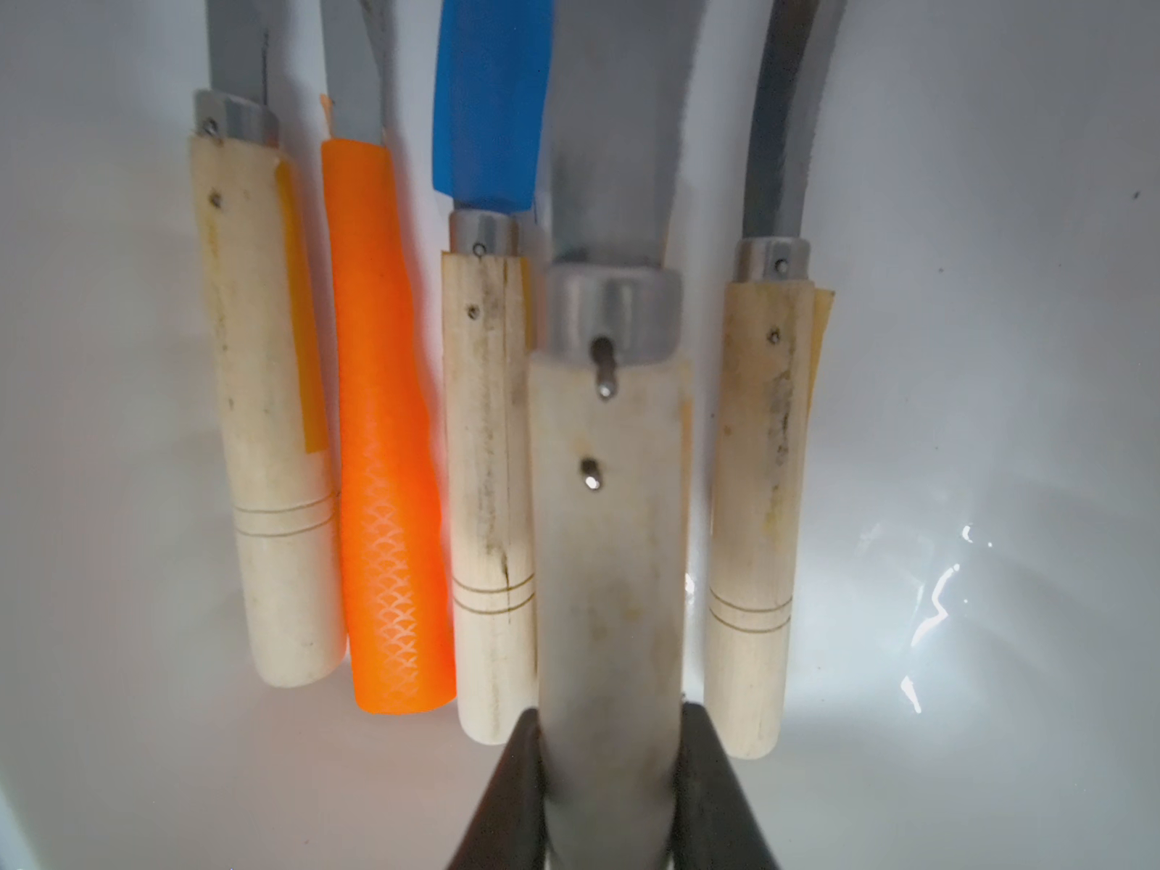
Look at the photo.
i need the depth for the pale wooden sickle handle @ (x=257, y=294)
[a] 18.3 centimetres
[b] 11.3 centimetres
[b] 11.3 centimetres
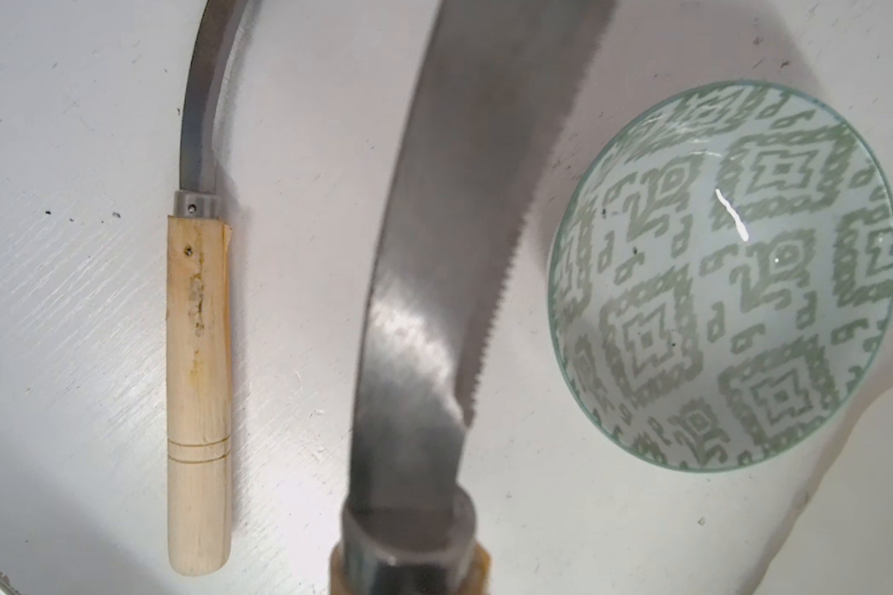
i need the depth for the patterned bowl
[a] 22.5 centimetres
[b] 13.7 centimetres
[a] 22.5 centimetres
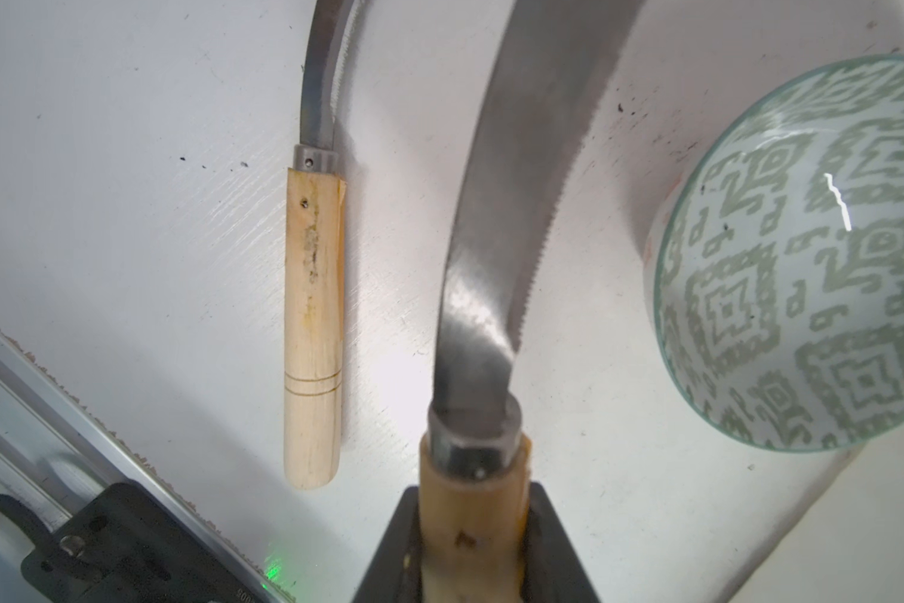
i need the depth for the wooden handle @ (x=316, y=193)
[a] 28.5 centimetres
[b] 15.5 centimetres
[b] 15.5 centimetres
